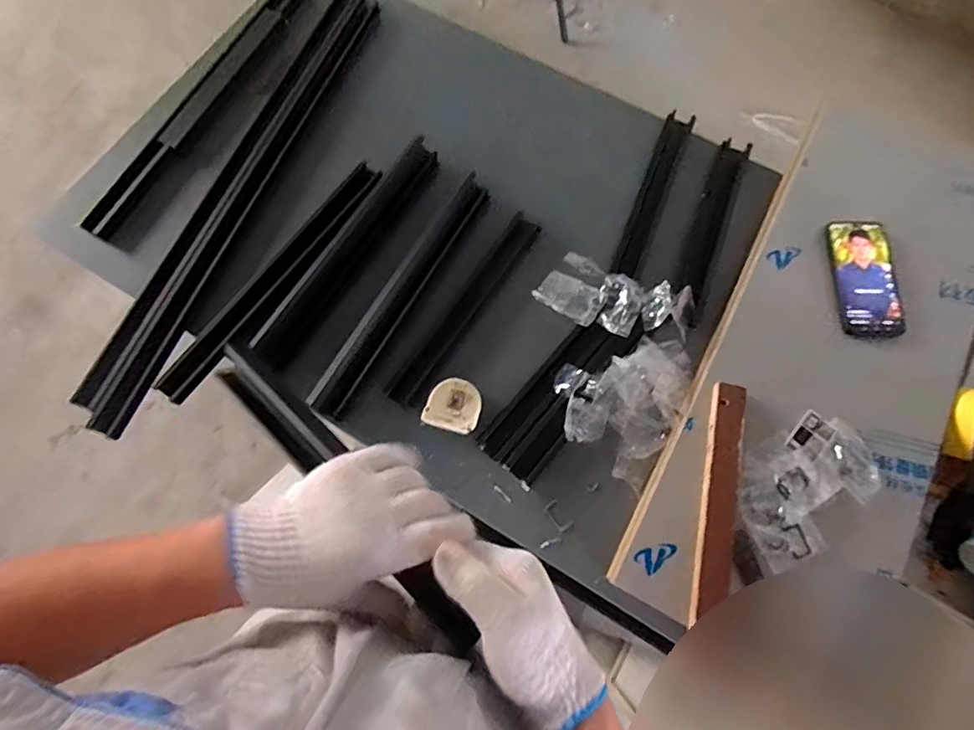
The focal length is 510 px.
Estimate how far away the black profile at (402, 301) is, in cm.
68.3
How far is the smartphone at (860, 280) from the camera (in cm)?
66.3
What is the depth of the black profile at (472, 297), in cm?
69.2
